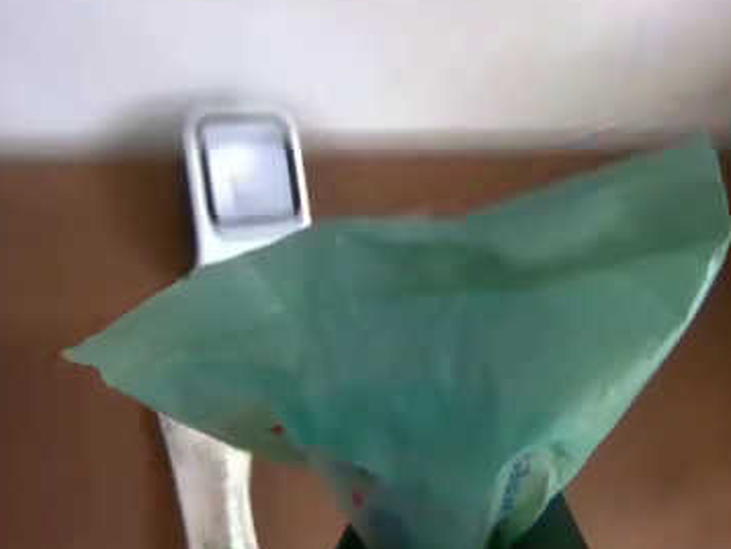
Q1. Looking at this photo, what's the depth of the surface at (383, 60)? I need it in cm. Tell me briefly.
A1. Around 57.3 centimeters.

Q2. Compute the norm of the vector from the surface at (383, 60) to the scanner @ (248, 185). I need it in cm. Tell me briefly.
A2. They're about 16.2 centimeters apart.

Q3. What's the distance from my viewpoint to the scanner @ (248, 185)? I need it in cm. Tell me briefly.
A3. 52.7 centimeters.

